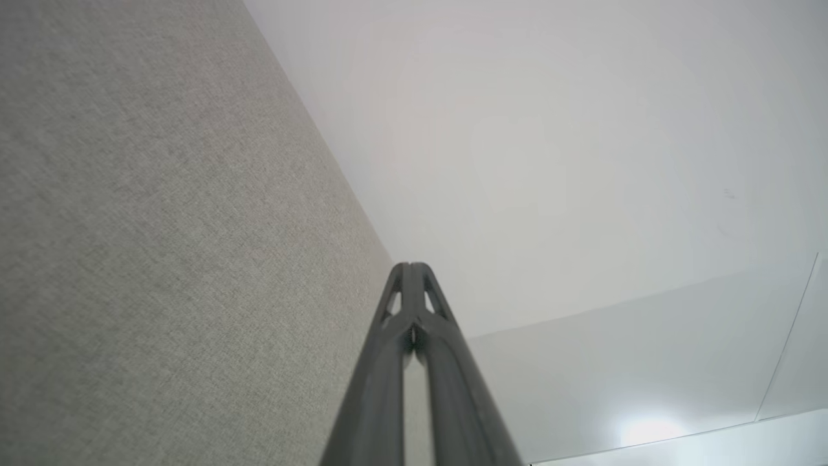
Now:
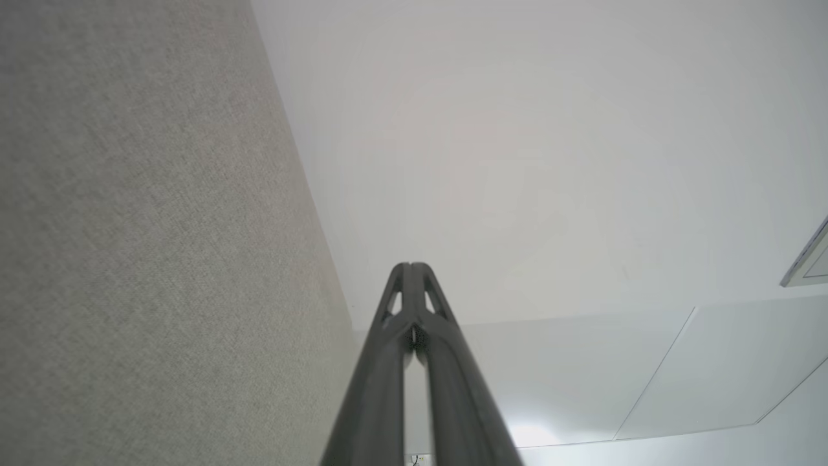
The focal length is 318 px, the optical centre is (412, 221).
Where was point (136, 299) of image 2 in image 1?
[257, 341]
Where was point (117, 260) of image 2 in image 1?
[239, 313]
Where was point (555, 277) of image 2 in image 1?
[639, 253]
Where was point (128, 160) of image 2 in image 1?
[231, 236]
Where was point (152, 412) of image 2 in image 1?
[285, 431]
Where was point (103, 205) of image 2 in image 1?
[222, 273]
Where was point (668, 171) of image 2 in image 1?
[735, 111]
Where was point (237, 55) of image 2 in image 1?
[288, 128]
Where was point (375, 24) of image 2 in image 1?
[394, 61]
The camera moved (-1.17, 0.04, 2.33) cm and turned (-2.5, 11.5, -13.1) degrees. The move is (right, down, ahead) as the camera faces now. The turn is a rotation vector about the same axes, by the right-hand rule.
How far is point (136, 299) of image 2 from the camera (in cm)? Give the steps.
Match in image 1: (257, 341)
Lens distortion: too large to triangulate
Estimated depth: about 15.3 cm
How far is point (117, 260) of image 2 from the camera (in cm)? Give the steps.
Match in image 1: (239, 313)
Lens distortion: too large to triangulate
Estimated depth: about 14.5 cm
